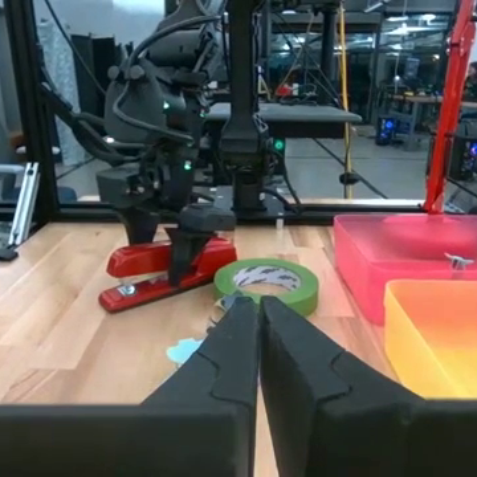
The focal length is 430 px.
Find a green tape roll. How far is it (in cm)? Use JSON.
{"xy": [284, 273], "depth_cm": 52.8}
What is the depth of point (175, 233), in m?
0.463
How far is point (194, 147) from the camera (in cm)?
46.6
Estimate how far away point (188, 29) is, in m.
0.472
